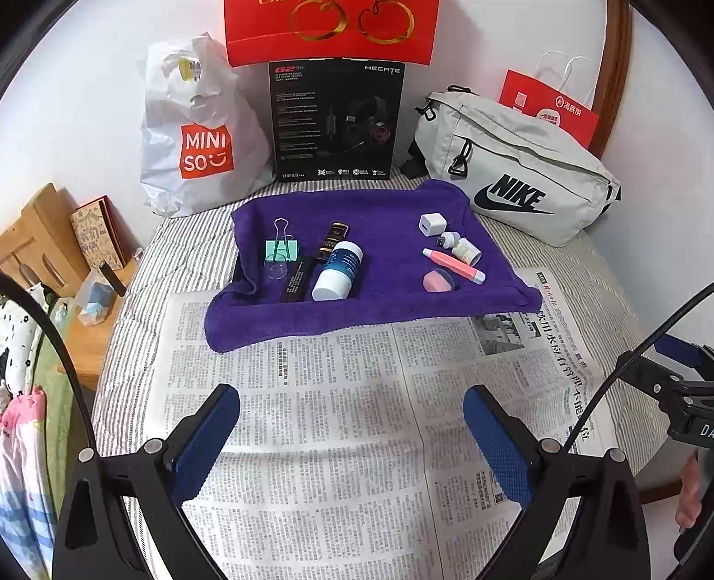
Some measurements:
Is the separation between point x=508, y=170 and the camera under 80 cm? Yes.
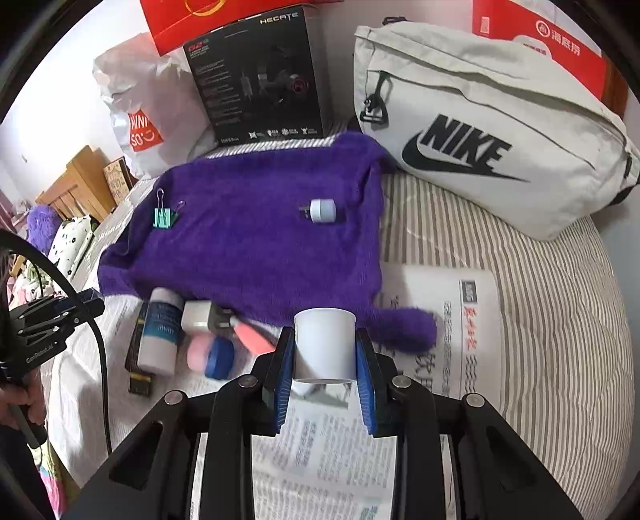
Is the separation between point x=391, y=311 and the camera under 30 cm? Yes.
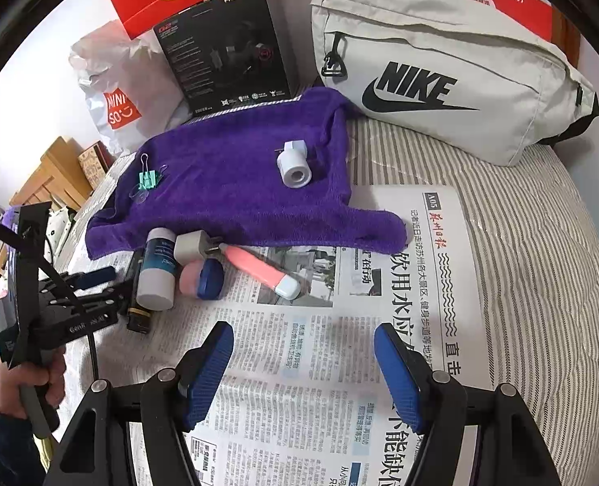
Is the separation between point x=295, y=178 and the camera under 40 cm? Yes.
